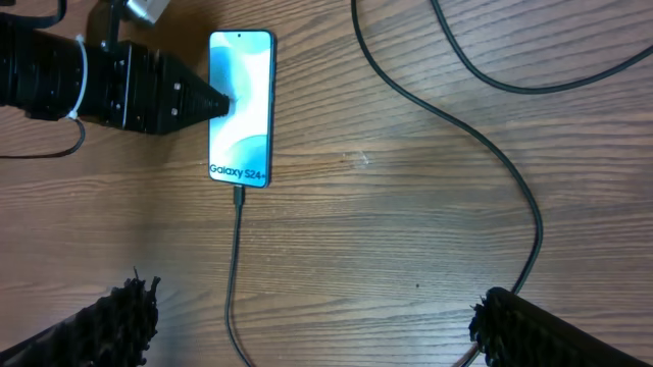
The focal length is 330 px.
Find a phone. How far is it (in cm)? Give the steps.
Pixel: (241, 49)
Endpoints: (242, 30), (242, 184)
Size in the image = 184 - 30 = 154 px
Physical size ≈ 15.5 cm
Depth = focal length · physical size / size in the image = 330 · 15.5 / 154 = 33.2 cm
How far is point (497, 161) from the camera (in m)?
0.28
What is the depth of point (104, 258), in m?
0.47
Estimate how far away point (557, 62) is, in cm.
25.2
